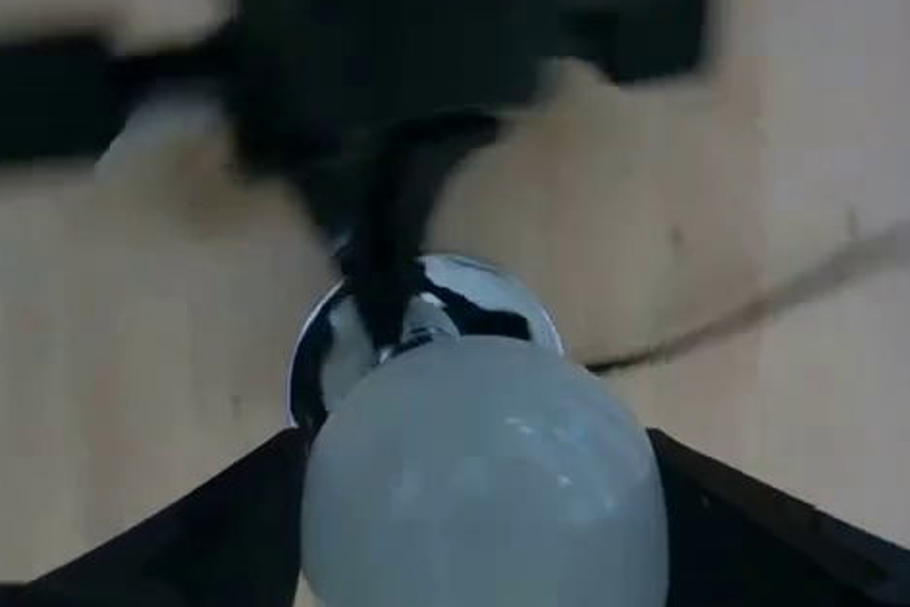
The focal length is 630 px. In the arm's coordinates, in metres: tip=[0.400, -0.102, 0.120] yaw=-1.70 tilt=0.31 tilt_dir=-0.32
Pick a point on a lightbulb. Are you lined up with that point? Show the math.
Lightbulb: pixel (484, 511)
Going straight down, the gripper lands at: (468, 451)
Gap right in the image ≈ -0.001 m
Gap up in the image ≈ -0.002 m
Image right, in the arm's axes = (cos(yaw), sin(yaw)) = (cos(-1.70), sin(-1.70)) = (-0.129, -0.992)
Image up, in the arm's axes = (-sin(yaw), cos(yaw)) = (0.992, -0.129)
Move = gap right × image right + gap up × image up = -0.001 × (-0.129, -0.992) + (-0.002) × (0.992, -0.129) = (-0.002, 0.001) m
New position = tip + move = (0.400, -0.102) + (-0.002, 0.001) = (0.398, -0.101) m
Length of the move = √((-0.002)² + 0.001²) = 0.002 m
Lined up (within 0.02 m)? 0.002 < 0.02, so yes
